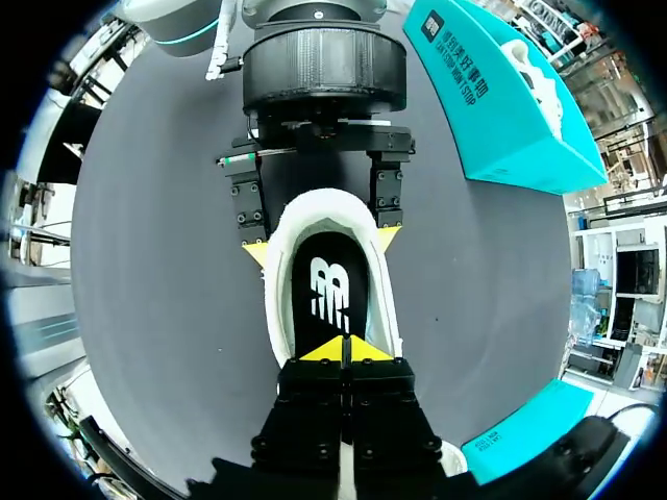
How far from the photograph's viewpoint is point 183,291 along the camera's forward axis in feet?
0.588

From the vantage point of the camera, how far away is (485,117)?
172 millimetres

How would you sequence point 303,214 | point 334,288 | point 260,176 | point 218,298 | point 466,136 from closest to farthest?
point 303,214 → point 260,176 → point 334,288 → point 218,298 → point 466,136

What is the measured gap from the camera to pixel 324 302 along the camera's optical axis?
0.164 meters

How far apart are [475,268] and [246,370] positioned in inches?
11.15

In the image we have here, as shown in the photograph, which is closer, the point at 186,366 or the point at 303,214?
the point at 303,214

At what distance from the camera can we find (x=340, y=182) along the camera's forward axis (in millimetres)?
210

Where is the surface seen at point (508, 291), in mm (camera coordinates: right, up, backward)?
(222, -48, -242)

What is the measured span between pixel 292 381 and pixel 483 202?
28.4cm

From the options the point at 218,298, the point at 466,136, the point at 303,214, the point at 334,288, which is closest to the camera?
the point at 303,214

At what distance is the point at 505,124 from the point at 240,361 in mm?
365

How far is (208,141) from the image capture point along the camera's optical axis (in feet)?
0.617

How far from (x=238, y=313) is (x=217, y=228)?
86 millimetres

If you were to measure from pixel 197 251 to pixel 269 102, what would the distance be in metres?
0.180

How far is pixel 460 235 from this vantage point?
23.0 cm

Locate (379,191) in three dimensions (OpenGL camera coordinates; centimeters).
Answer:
(2.3, 4.7, -15.2)

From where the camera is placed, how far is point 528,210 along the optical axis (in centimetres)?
25.7

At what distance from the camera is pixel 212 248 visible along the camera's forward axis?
18.7 cm

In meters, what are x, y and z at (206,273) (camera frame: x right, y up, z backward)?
(-0.140, -0.017, -0.185)

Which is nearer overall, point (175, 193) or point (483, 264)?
point (175, 193)

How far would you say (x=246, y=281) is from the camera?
0.629ft

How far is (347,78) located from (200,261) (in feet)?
0.674

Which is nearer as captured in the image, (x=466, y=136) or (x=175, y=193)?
(x=175, y=193)
